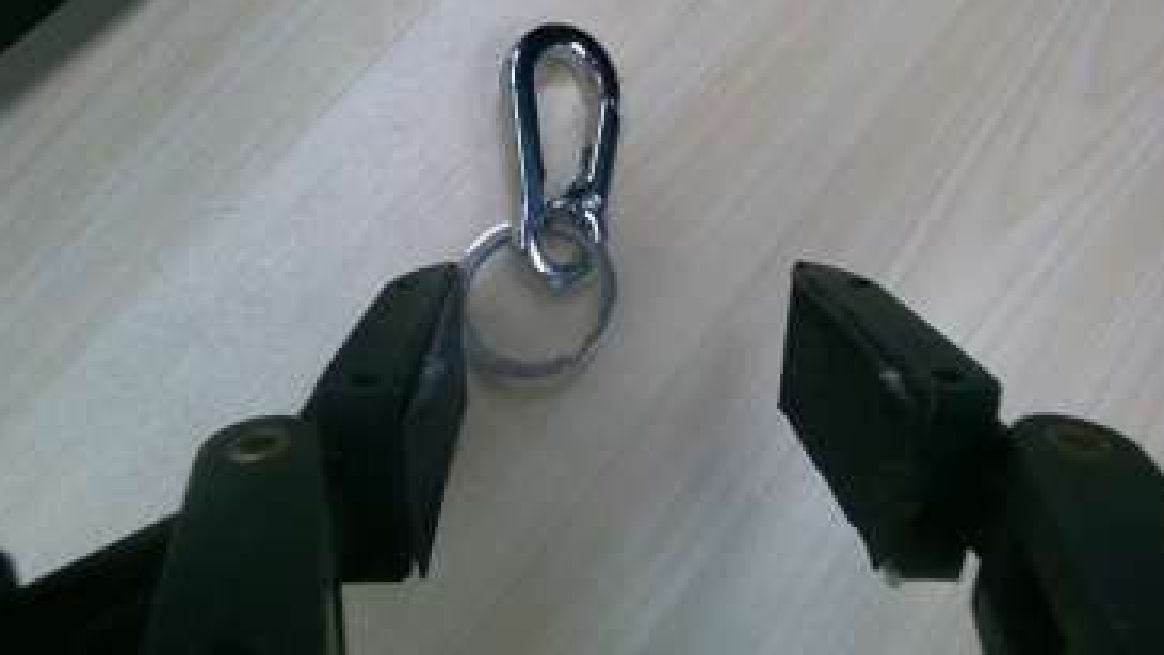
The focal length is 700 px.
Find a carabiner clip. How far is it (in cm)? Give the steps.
Position in the image: (577, 209)
Endpoints: (557, 26), (572, 282)
Size in the image = sqrt((572 - 557)^2 + (282 - 26)^2) = 256 px
Real size: about 4.8 cm
Distance = focal length * real size / size in the image = 700 * 4.8 / 256 = 13.1 cm
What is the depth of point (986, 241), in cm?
15.2
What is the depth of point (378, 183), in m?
0.13
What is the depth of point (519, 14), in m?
0.14
